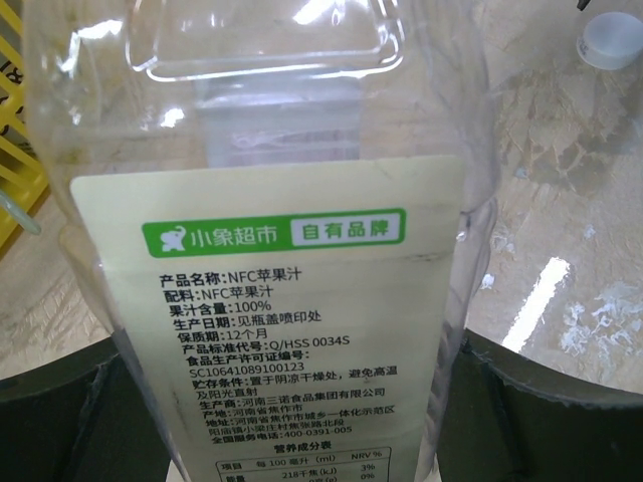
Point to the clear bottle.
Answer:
(271, 201)

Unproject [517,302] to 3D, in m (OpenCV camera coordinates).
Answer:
(0.112, 0.034, 0.229)

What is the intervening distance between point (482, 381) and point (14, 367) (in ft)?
0.973

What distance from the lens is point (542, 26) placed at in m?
0.286

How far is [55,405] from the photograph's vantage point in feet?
0.228

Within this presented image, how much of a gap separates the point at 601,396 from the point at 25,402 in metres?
0.095

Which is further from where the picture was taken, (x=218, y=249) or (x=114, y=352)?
(x=114, y=352)

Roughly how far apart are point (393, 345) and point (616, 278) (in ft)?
0.737

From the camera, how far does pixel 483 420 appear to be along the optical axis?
0.272ft

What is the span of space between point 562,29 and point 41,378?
35.9 centimetres

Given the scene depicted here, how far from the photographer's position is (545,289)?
0.752 feet

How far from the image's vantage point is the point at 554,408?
5.7cm

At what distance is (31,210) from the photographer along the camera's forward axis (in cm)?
28.3

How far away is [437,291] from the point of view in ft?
0.203

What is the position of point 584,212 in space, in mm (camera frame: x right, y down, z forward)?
(159, -20, 241)

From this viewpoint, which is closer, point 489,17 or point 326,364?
point 326,364

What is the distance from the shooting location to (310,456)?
8.1 cm

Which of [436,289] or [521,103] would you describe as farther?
[521,103]
